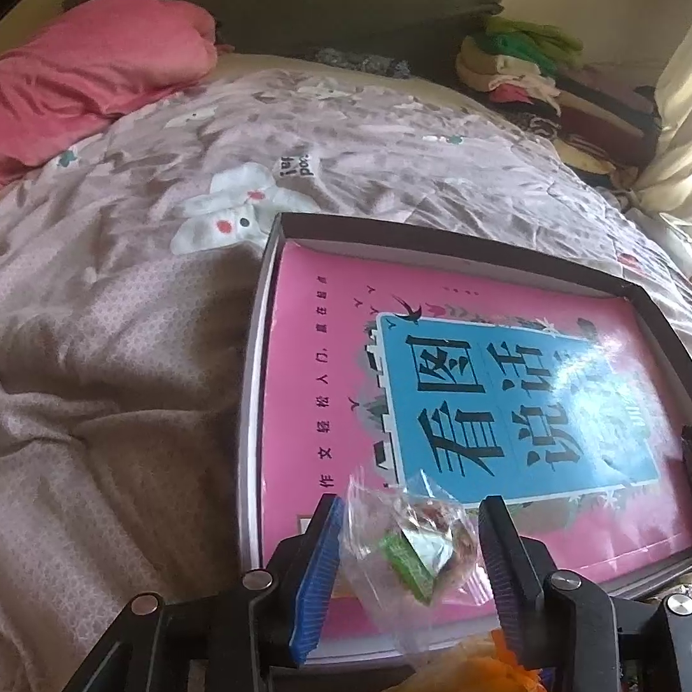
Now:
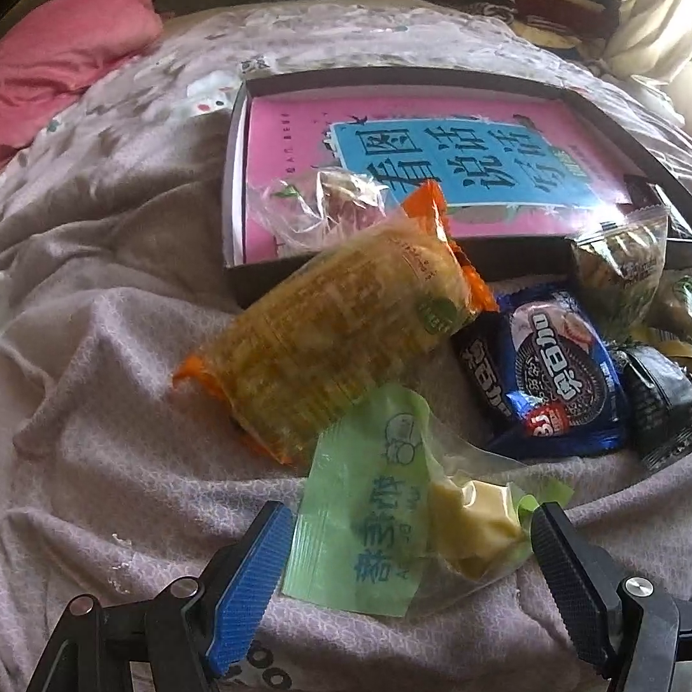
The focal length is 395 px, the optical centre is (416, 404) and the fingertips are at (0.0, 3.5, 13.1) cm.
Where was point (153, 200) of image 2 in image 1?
[137, 414]
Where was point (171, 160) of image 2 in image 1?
[166, 343]
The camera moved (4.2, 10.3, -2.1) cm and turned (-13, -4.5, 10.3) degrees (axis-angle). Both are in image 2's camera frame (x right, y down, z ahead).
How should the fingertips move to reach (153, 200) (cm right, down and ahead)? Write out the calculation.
Same point in image 1: (137, 414)
Lens distortion: too large to triangulate
Depth by eye ≈ 15.7 cm
Right of the camera ≈ -14.2 cm
Down from the camera ≈ -11.1 cm
Offset = (right, down, depth) - fingertips = (-14.2, -11.1, 15.7) - (0.0, 3.5, 13.1) = (-14.2, -14.6, 2.6) cm
Between the fingers? no
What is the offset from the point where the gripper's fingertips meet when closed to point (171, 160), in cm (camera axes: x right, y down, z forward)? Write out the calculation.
Same point in image 1: (166, 343)
Lens distortion: too large to triangulate
Depth by eye ≈ 16.5 cm
Right of the camera ≈ -14.4 cm
Down from the camera ≈ -14.4 cm
Offset = (right, down, depth) - fingertips = (-14.4, -14.4, 16.5) - (0.0, 3.5, 13.1) = (-14.4, -17.9, 3.4) cm
Between the fingers? no
